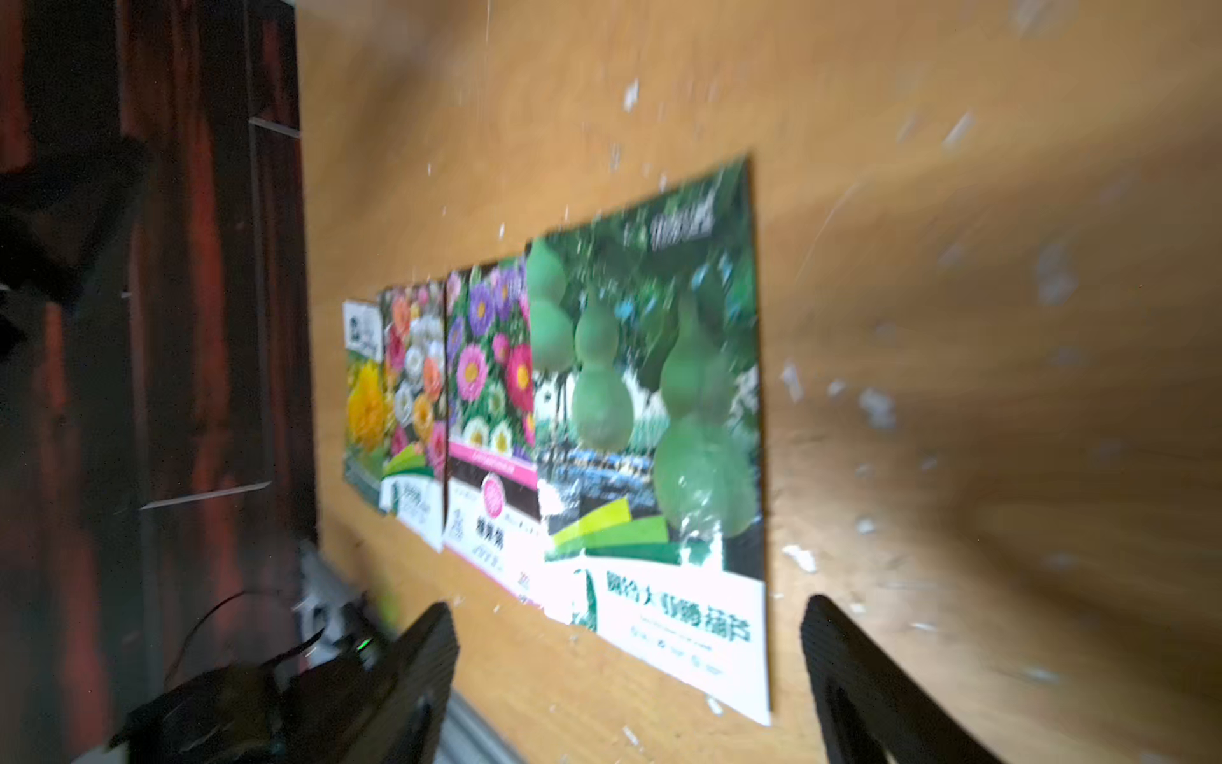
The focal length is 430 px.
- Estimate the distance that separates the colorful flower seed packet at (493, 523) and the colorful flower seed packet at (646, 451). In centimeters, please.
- 13.2 cm.
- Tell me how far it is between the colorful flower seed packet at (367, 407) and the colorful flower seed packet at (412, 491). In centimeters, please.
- 11.6 cm.
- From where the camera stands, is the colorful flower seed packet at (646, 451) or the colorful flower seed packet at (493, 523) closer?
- The colorful flower seed packet at (646, 451).
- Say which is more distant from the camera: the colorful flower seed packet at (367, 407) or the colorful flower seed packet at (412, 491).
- The colorful flower seed packet at (367, 407).
